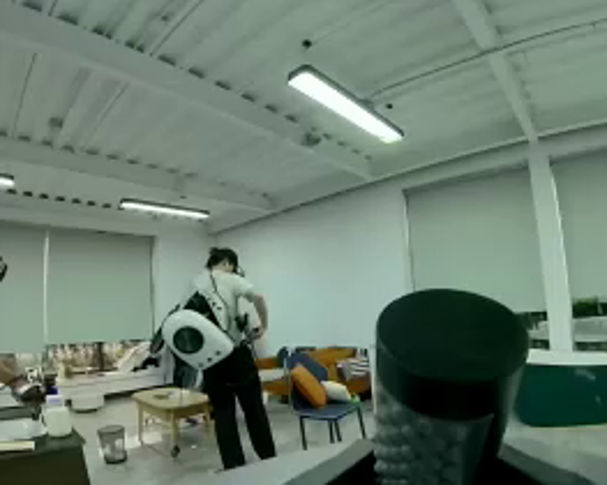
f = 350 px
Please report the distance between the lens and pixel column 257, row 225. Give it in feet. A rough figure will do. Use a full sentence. Pixel column 257, row 225 has a depth from the camera of 19 feet.
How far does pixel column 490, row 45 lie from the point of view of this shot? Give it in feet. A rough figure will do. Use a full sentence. In camera coordinates, pixel column 490, row 45 has a depth of 6 feet.
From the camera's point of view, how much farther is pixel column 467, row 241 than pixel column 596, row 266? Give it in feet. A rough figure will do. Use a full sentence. The range offset of pixel column 467, row 241 beyond pixel column 596, row 266 is 3 feet.
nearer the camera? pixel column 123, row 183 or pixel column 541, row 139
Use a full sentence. Between pixel column 123, row 183 and pixel column 541, row 139, the one closer to the camera is pixel column 541, row 139.
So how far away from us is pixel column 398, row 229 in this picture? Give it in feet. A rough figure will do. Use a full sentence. The z-distance from the camera to pixel column 398, row 229 is 13 feet.
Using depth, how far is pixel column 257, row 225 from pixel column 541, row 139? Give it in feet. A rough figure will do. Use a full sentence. The straight-line distance between pixel column 257, row 225 and pixel column 541, row 139 is 14 feet.
